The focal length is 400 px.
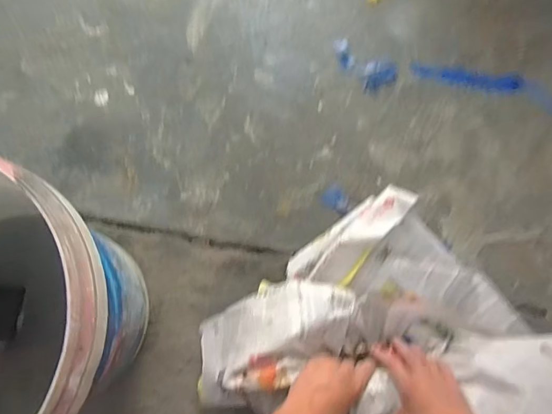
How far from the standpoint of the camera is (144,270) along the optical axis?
656 mm

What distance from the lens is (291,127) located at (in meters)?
0.747

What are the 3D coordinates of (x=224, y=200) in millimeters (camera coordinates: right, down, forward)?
(-94, -11, 697)

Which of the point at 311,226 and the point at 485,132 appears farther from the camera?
the point at 485,132

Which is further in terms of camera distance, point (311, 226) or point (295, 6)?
point (295, 6)

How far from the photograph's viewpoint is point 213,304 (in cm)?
65.9

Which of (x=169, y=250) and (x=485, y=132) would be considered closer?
(x=169, y=250)

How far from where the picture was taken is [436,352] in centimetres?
62.3

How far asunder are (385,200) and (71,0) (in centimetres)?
71.8

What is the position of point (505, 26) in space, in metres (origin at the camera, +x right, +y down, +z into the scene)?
(0.450, -0.358, 0.863)

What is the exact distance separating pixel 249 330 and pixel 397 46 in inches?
23.82

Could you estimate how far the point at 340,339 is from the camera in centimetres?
60.9

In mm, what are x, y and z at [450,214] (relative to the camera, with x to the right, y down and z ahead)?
(298, 16, 730)

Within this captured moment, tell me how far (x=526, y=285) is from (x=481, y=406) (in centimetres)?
26.4

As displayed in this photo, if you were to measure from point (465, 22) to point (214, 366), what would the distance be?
0.806m

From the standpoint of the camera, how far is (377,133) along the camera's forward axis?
0.761 m

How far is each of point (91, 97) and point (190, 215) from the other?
298mm

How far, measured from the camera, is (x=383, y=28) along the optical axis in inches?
32.18

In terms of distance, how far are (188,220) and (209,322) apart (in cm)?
17.8

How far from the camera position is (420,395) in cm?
50.8

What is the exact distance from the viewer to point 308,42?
31.20 inches
